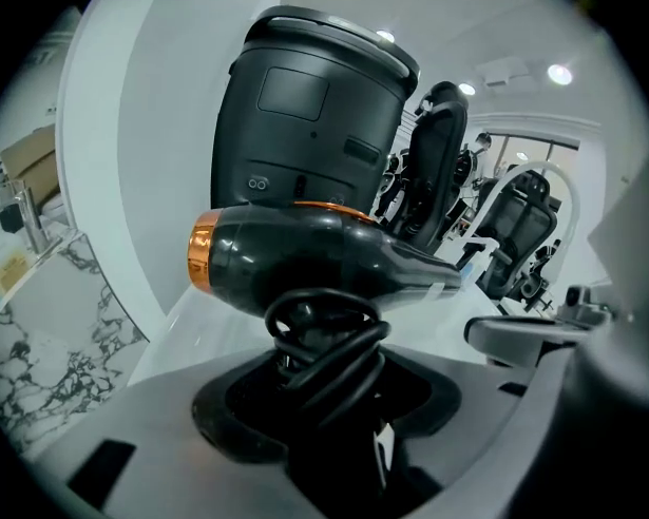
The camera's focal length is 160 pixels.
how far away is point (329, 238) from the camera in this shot About 0.088 m.
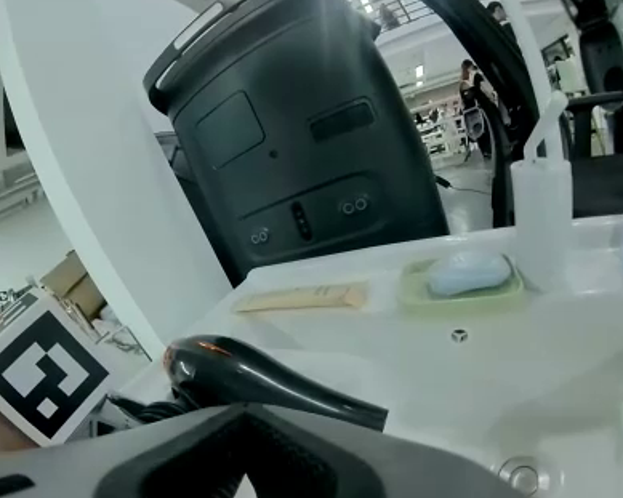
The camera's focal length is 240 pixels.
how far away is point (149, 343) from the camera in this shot About 0.448 m.
